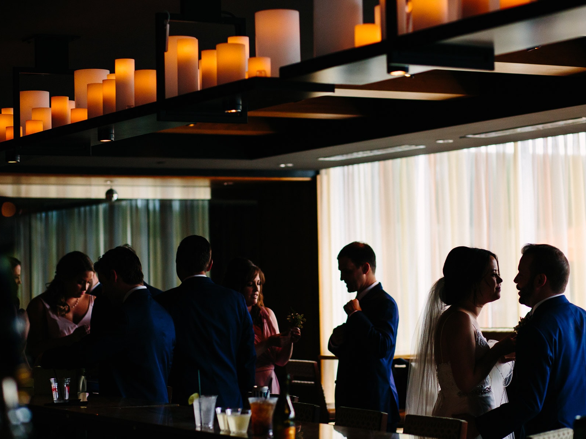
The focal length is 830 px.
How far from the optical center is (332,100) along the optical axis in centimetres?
661

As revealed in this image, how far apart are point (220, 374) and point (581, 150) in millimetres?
4358

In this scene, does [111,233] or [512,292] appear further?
[111,233]

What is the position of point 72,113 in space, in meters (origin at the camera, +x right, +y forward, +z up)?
(-1.23, 4.64, 0.59)

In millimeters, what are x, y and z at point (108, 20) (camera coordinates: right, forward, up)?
(-1023, 4608, 1106)

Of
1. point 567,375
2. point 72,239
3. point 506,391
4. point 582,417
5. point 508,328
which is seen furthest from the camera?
point 72,239

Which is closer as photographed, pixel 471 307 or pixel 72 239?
pixel 471 307

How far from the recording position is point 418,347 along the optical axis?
14.8 feet

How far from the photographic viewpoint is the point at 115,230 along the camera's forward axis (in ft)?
31.7

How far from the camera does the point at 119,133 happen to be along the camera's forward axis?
421 cm

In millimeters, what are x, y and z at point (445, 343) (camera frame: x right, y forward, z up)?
(705, 3844, -574)

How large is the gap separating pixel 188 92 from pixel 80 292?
305 cm

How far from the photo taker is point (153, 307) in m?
4.33

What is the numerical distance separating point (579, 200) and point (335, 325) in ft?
11.0

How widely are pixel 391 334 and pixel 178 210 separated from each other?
5.59m

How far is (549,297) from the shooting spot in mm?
3554

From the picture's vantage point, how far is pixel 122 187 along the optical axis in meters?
9.33

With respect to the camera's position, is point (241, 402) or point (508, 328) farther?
point (508, 328)

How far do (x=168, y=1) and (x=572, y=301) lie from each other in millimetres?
4805

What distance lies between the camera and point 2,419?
1.61 meters

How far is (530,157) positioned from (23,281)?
550 cm

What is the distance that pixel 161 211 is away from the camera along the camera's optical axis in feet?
32.6

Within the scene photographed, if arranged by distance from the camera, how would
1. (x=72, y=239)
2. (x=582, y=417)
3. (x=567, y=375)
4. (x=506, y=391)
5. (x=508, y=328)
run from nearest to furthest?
1. (x=582, y=417)
2. (x=567, y=375)
3. (x=506, y=391)
4. (x=508, y=328)
5. (x=72, y=239)
